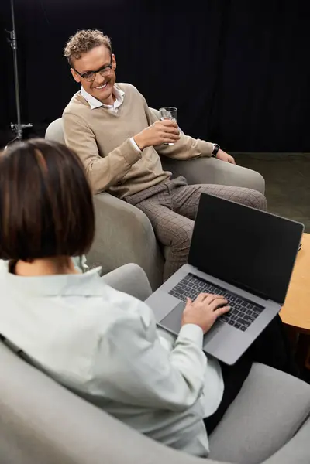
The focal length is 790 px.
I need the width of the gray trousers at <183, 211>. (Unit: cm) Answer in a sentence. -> The span of the gray trousers at <183, 211> from edge to edge is 42.8 centimeters.
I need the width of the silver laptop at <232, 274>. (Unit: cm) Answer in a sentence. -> The span of the silver laptop at <232, 274> from edge to edge is 31.0 centimeters.
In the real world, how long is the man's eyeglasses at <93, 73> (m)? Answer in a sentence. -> At full length, the man's eyeglasses at <93, 73> measures close to 0.123 meters.
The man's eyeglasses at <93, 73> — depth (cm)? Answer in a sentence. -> The man's eyeglasses at <93, 73> appears at a camera distance of 297.8 centimeters.
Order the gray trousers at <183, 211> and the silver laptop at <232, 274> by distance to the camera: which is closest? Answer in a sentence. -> The nearer to the camera, of the gray trousers at <183, 211> and the silver laptop at <232, 274>, is the silver laptop.
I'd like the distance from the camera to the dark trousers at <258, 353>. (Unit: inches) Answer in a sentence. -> The z-distance from the camera to the dark trousers at <258, 353> is 88.1 inches.
